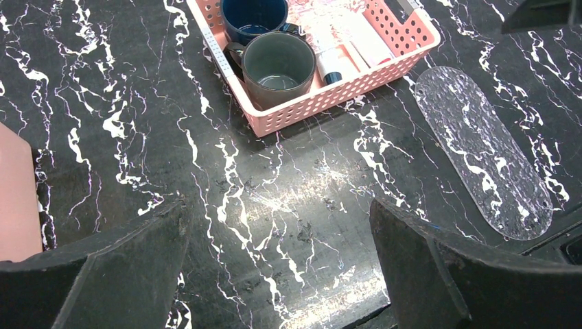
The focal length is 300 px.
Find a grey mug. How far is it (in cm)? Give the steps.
Position in the image: (278, 65)
Endpoints: (244, 80), (313, 52)
Apparent size = sqrt((313 - 244)^2 + (80 - 52)^2) = 74 px
True size ≈ 9.4 cm
Distance = focal length * true size / apparent size = 300 * 9.4 / 74 = 38.1 cm
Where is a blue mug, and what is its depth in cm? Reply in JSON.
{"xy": [254, 16], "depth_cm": 43.8}
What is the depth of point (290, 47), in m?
0.38
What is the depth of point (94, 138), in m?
0.40
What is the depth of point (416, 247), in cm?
9.7
